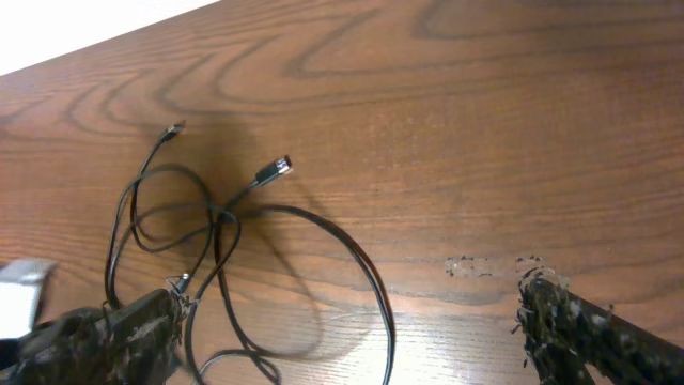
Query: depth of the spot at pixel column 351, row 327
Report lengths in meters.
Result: 0.327
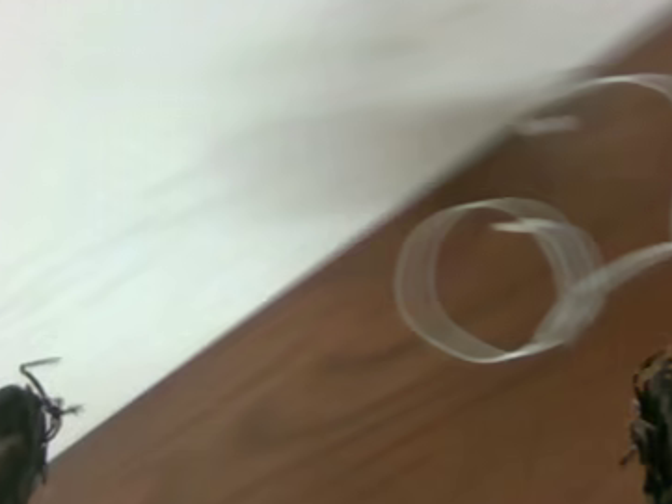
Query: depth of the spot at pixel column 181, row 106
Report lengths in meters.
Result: 0.319
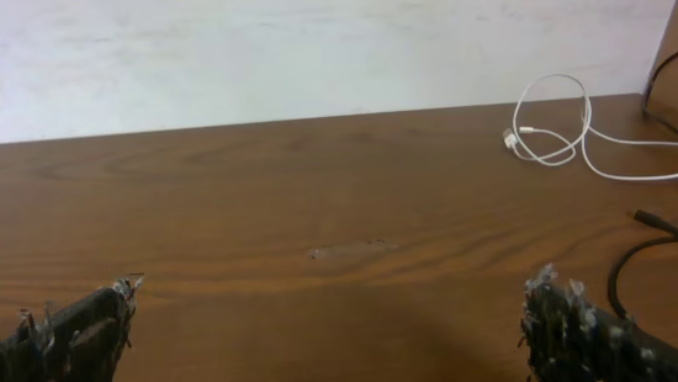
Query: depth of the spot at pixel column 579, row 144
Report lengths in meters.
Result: 0.515
